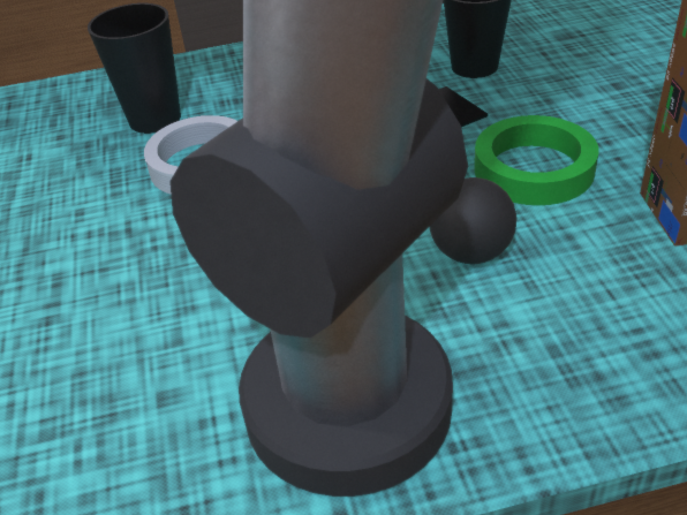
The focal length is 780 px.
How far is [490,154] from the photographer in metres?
0.69

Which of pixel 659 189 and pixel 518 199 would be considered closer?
pixel 659 189

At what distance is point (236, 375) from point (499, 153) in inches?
13.14

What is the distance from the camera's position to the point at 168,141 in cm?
76.1

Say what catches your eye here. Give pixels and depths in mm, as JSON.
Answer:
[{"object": "cup", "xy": [140, 63], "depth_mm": 747}, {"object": "ball", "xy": [476, 222], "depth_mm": 574}]

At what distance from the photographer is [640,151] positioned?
71.5 cm

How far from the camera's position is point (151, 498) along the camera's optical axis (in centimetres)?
48.2

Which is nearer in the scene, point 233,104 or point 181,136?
point 181,136

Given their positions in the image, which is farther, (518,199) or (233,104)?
(233,104)

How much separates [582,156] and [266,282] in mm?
396

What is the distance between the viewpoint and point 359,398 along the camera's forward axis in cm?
45.5

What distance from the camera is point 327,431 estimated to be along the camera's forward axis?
0.47 metres

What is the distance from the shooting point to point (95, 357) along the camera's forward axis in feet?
1.89

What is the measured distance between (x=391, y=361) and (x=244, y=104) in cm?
17.8

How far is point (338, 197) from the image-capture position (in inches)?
13.50

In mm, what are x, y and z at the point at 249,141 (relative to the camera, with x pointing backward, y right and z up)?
(-348, -42, 52)

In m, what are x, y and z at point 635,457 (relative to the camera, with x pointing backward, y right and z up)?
(-0.478, 0.177, -0.122)

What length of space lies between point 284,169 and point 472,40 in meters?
0.53
